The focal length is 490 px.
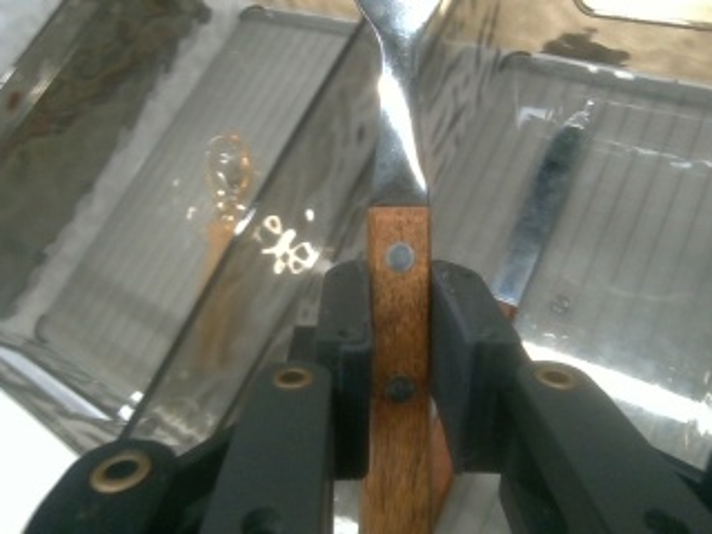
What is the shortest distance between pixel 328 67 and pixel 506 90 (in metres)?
0.107

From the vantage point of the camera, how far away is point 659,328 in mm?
194

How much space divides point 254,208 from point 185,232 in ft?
0.390

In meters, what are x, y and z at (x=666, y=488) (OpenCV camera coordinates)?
(0.031, 0.022, 0.049)

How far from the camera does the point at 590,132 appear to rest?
23.3cm

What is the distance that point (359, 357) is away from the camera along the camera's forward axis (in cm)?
6.7

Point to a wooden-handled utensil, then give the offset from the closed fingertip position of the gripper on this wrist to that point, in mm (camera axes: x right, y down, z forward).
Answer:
(397, 268), offset (-2, -6, -30)

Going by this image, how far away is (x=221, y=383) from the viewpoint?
0.583ft

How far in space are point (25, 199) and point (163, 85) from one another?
0.109m

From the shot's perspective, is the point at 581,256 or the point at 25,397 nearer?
the point at 25,397

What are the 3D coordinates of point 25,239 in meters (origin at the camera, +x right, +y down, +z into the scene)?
(-0.178, -0.015, 0.259)

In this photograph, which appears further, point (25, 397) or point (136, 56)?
point (136, 56)

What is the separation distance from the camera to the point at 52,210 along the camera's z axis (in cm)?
26.8

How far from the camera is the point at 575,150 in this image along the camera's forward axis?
23.2cm

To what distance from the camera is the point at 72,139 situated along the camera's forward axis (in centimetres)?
26.6

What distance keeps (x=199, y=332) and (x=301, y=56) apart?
8.15 inches

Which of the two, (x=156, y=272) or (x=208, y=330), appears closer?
(x=208, y=330)

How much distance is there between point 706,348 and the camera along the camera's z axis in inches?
7.39
